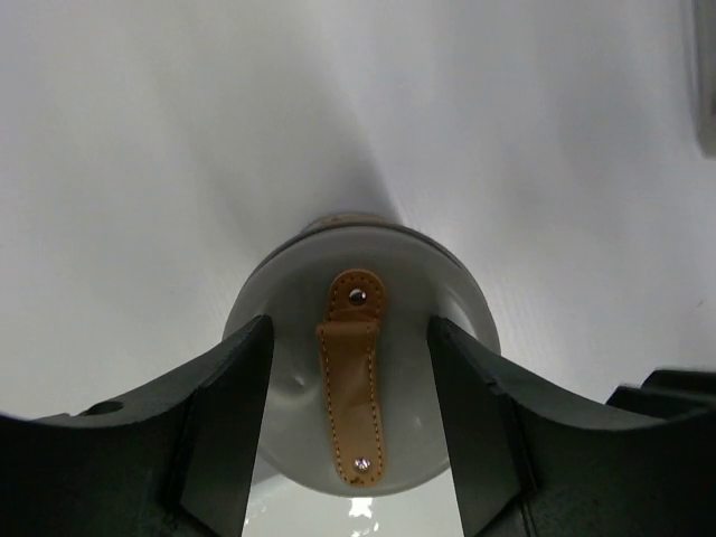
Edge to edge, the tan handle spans 0.7 inches.
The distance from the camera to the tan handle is 5.9 inches.
